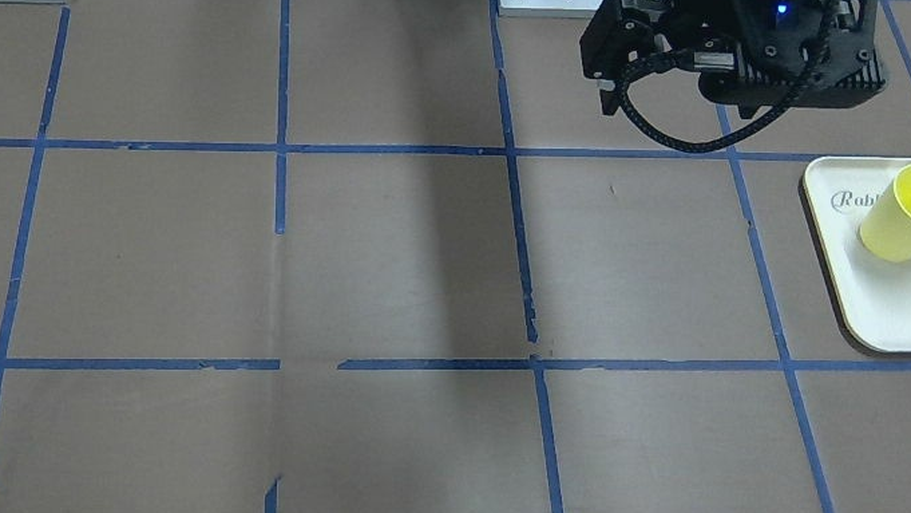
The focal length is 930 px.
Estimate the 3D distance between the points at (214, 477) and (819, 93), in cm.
56.6
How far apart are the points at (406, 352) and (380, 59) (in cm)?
34.9
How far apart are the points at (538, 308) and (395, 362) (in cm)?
15.1
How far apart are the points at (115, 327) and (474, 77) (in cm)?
46.9
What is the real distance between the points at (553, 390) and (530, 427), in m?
0.045
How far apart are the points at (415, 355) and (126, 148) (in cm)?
36.6
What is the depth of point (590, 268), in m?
0.917
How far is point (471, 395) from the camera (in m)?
0.845
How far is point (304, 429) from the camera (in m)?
0.825
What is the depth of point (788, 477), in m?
0.826
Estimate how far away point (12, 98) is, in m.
0.985
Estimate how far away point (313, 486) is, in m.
0.799
